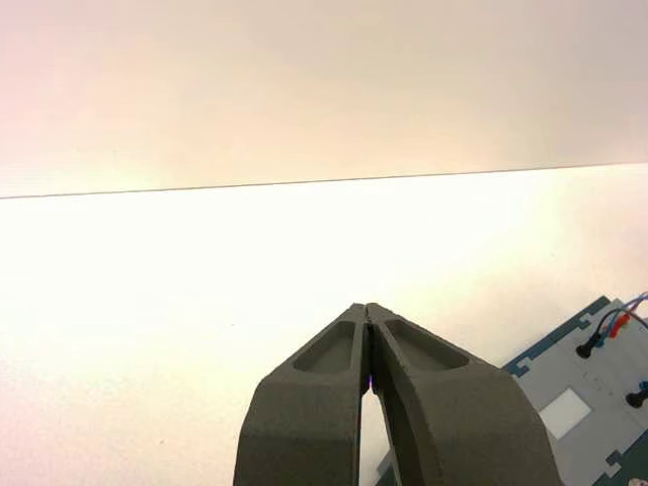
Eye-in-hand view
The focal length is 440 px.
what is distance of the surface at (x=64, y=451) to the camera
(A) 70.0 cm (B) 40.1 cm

(B) 40.1 cm

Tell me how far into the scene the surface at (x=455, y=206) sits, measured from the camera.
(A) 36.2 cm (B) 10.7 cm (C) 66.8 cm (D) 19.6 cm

(C) 66.8 cm

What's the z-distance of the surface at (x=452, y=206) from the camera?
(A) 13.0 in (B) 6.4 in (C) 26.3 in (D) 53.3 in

(C) 26.3 in

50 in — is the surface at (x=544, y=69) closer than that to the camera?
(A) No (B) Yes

(B) Yes

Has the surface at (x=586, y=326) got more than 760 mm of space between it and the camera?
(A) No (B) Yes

(A) No

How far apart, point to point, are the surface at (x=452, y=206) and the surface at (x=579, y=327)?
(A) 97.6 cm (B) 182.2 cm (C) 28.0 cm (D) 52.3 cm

(C) 28.0 cm

